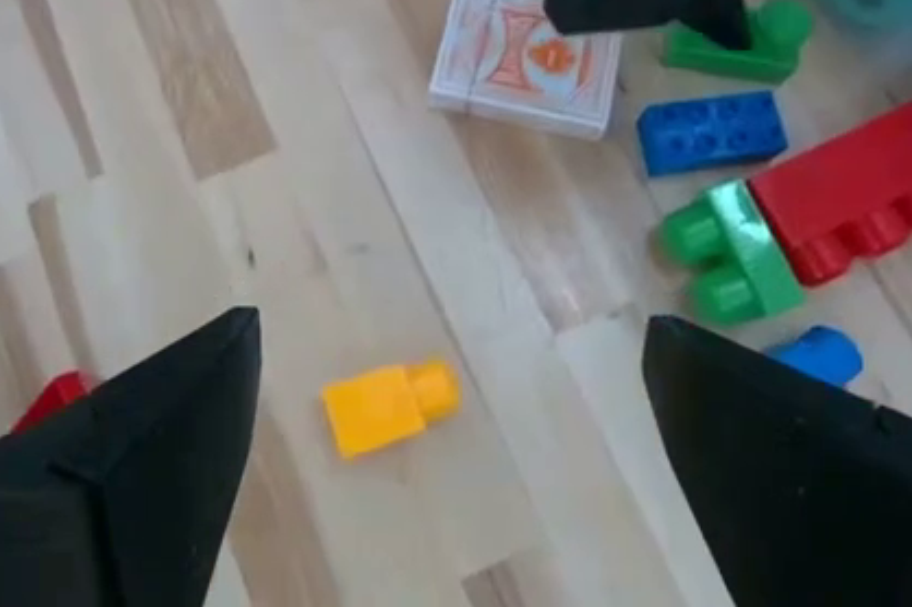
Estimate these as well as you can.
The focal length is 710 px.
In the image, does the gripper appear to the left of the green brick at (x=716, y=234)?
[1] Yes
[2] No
1
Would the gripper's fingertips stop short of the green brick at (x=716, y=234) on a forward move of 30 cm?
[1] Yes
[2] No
2
